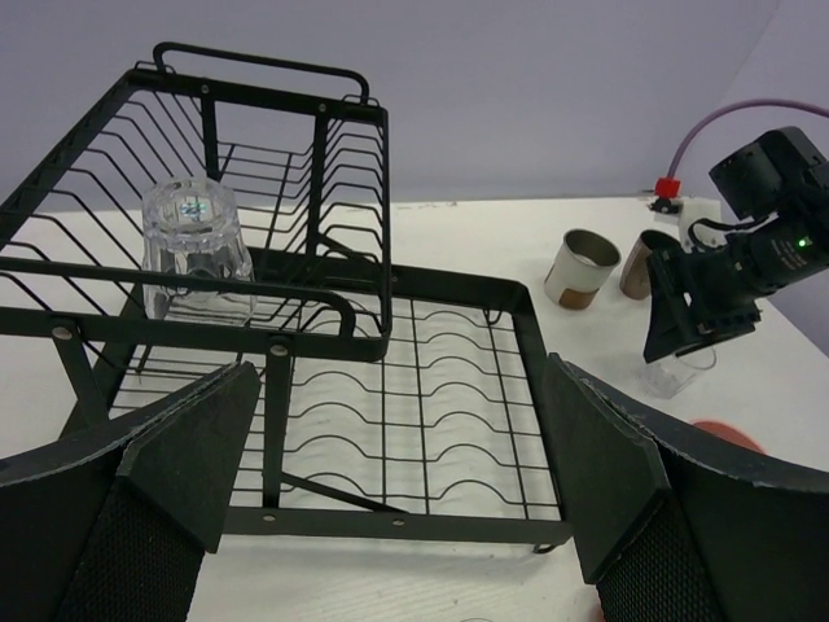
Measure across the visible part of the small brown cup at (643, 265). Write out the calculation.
Physical size ~ 9.8 cm
Edges: (627, 296), (661, 233)
Size in the image = sqrt((661 - 627)**2 + (296 - 233)**2) = 72 px
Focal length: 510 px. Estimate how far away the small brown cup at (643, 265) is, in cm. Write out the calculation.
Depth = focal length * physical size / size in the image = 510 * 9.8 / 72 = 69.4 cm
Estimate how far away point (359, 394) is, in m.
0.488
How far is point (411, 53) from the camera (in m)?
0.649
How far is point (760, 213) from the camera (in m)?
0.421
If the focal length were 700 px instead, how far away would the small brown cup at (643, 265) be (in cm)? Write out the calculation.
Depth = focal length * physical size / size in the image = 700 * 9.8 / 72 = 95.3 cm
